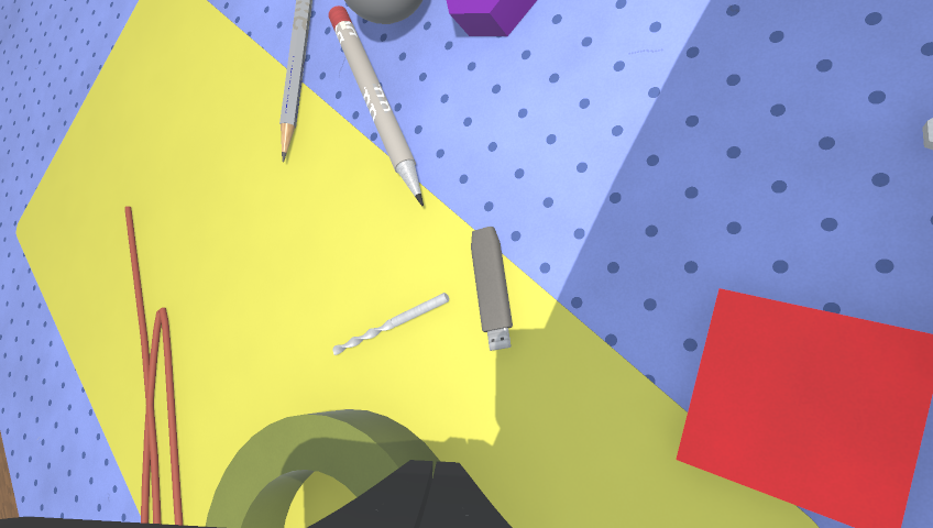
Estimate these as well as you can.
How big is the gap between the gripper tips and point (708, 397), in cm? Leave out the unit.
8.1

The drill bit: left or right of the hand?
left

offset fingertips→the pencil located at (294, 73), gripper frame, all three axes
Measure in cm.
left 8.1 / up 14.6 / forward 12.8

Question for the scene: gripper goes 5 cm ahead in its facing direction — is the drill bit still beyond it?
yes

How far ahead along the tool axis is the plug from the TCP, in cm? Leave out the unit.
5.9

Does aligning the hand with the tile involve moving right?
yes

